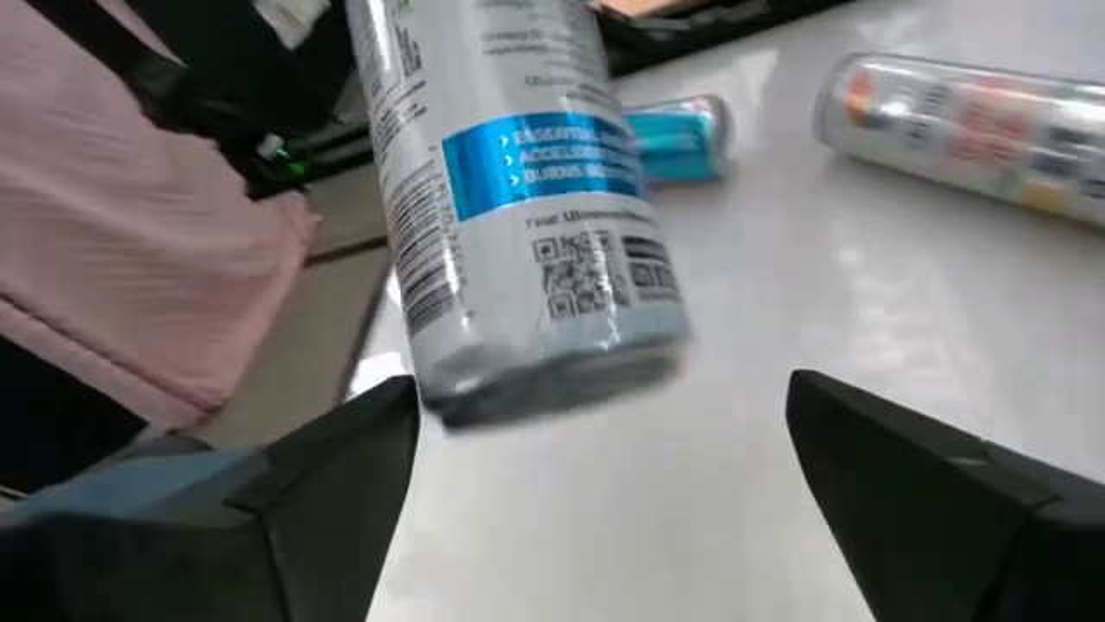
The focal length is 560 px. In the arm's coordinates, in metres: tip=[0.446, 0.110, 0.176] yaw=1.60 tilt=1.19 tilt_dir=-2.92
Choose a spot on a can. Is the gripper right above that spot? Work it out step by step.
Can: pixel (991, 130)
Going straight down, the gripper lands at: (603, 403)
Offset right in the image ~ 0.163 m
Offset up in the image ~ 0.176 m
Image right, in the arm's axes = (cos(yaw), sin(yaw)) = (cos(1.60), sin(1.60)) = (-0.029, 1.000)
Image up, in the arm's axes = (-sin(yaw), cos(yaw)) = (-1.000, -0.029)
Move = offset right * image right + offset up * image up = 0.163 * (-0.029, 1.000) + 0.176 * (-1.000, -0.029) = (-0.181, 0.158) m
Target = tip + move = (0.446, 0.110) + (-0.181, 0.158) = (0.265, 0.268) m
Length of the move = sqrt((-0.181)**2 + 0.158**2) = 0.240 m
Lined up (within 0.02 m)? 0.240 >= 0.02, so no
